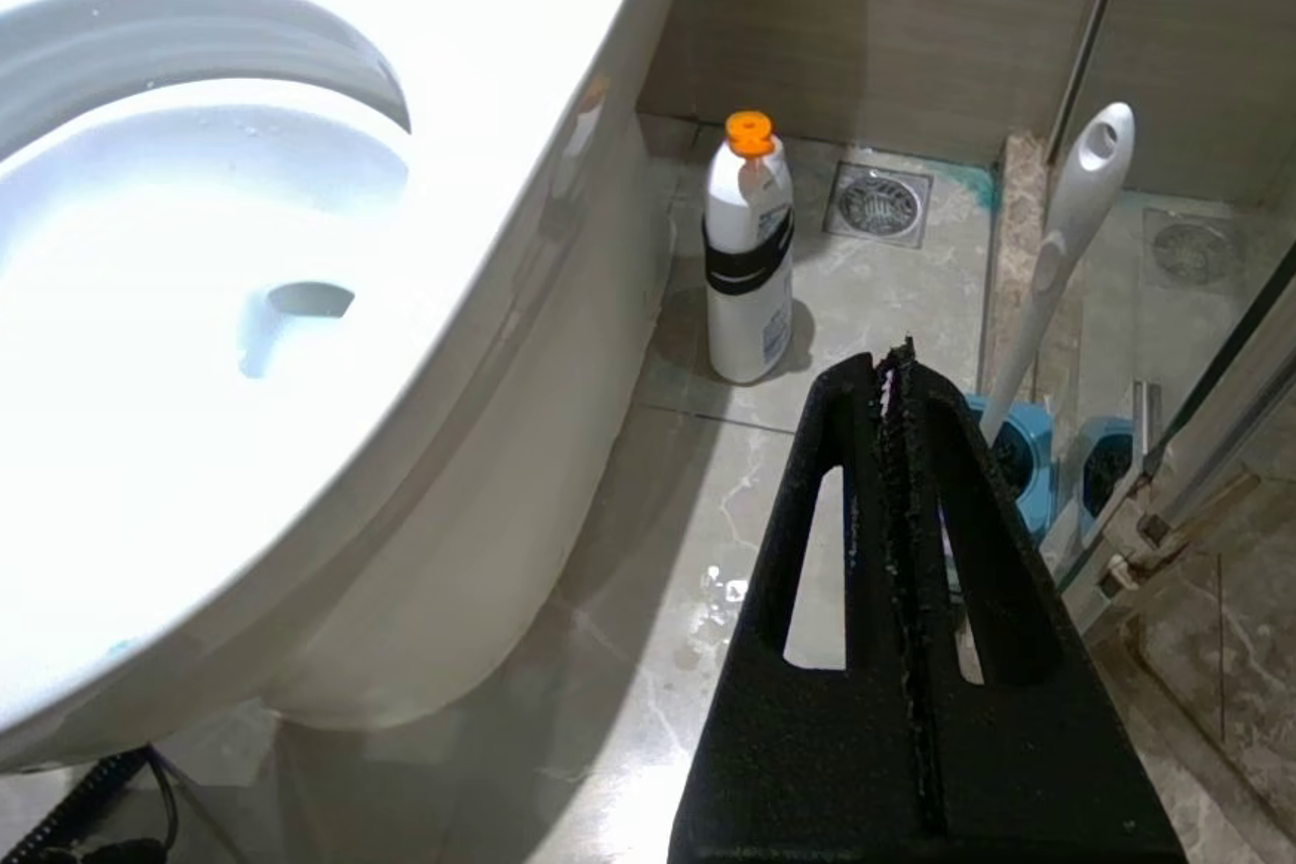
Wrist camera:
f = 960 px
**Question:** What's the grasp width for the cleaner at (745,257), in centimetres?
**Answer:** About 6.8 centimetres, judging by the image.

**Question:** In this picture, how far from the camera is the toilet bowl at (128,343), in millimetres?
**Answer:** The camera is 563 millimetres from the toilet bowl at (128,343).

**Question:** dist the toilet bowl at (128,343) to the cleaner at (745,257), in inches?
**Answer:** Roughly 15.6 inches.

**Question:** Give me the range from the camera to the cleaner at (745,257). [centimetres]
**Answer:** Its depth is about 70.9 centimetres.

